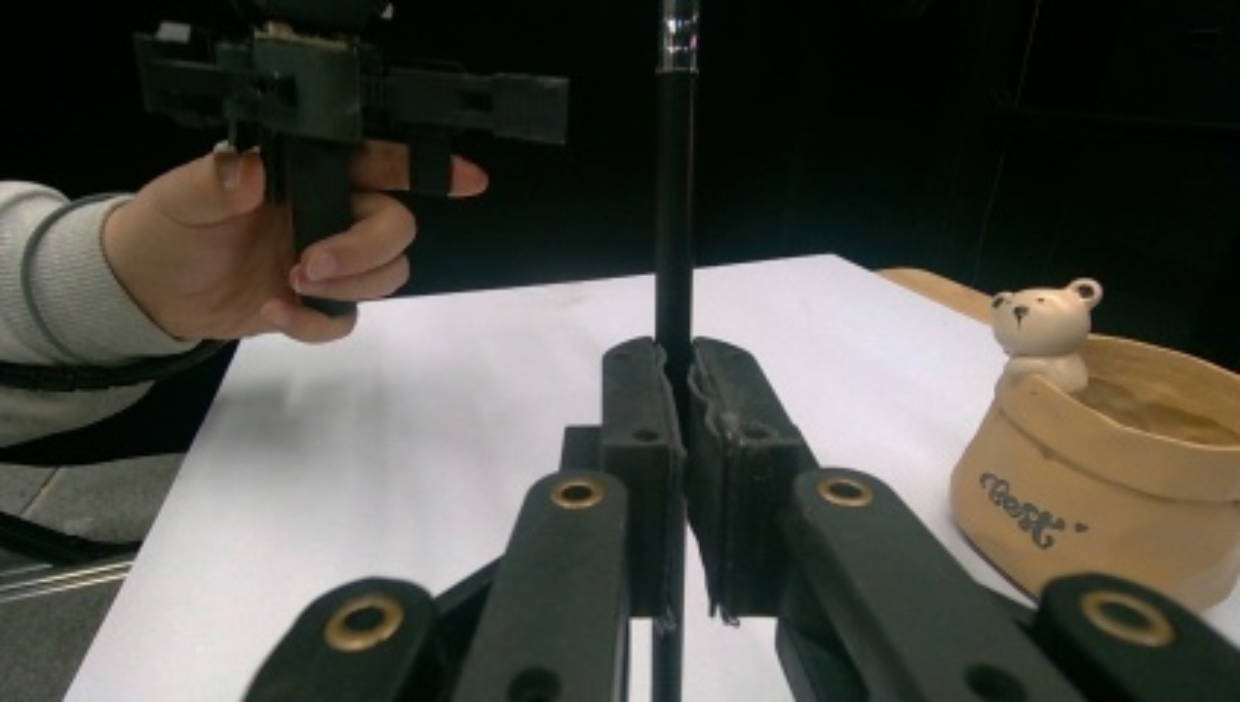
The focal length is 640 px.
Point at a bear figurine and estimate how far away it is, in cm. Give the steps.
Pixel: (1039, 314)
Edge pixels: (1046, 288), (1046, 378)
Size in pixels = 378 − 288 = 90 px
Real size ≈ 3.0 cm
Distance from the camera = focal length × real size / size in pixels = 640 × 3.0 / 90 = 21.3 cm
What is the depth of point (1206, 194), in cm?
112.5
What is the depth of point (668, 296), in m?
0.087
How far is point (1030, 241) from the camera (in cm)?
130.0
